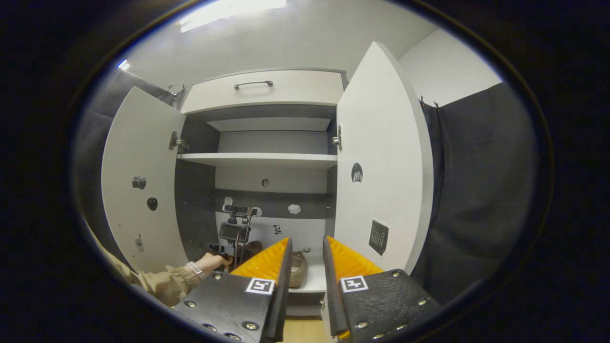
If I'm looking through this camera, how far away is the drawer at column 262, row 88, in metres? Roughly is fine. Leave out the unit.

0.35

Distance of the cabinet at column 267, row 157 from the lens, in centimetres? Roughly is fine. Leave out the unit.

37

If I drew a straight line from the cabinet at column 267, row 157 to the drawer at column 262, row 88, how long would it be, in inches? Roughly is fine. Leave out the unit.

9

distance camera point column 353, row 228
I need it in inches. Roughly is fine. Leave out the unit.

9

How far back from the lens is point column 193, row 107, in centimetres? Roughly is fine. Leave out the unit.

33

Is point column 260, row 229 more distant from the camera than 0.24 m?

yep

